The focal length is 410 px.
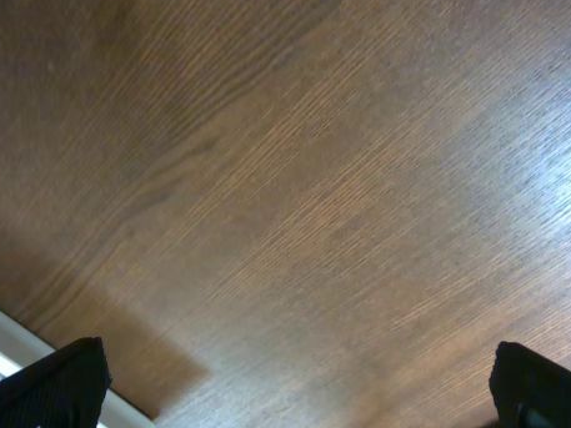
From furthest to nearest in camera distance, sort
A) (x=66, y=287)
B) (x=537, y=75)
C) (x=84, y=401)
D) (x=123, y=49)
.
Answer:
(x=66, y=287) > (x=123, y=49) > (x=537, y=75) > (x=84, y=401)

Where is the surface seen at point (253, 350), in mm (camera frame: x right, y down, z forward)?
(-26, 110, 328)

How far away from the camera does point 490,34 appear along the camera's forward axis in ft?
0.71

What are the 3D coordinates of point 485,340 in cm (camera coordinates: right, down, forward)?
(14.8, 9.3, 29.5)

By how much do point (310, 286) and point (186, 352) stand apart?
0.12 metres

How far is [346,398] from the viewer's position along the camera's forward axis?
33.6 centimetres

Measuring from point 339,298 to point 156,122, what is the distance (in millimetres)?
176

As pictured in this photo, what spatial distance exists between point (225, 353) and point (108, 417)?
114 mm

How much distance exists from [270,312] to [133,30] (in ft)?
0.70

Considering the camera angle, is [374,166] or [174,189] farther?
[174,189]

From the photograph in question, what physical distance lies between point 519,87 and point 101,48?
24.9 cm

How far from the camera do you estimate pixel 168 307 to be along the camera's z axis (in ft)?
1.06

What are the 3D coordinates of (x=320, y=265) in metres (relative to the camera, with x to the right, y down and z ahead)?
(0.025, 0.036, 0.289)

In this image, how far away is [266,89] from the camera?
245 mm

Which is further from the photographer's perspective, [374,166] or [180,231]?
[180,231]

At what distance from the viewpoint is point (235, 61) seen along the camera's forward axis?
0.24 m

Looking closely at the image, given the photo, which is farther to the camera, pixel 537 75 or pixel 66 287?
pixel 66 287

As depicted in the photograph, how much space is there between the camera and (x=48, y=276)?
32.7 cm

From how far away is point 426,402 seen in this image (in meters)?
0.33

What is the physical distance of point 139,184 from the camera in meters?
0.28

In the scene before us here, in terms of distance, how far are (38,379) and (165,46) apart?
217mm

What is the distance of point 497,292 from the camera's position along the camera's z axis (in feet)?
0.91

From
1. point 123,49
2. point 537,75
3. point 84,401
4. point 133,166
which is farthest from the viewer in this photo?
point 133,166
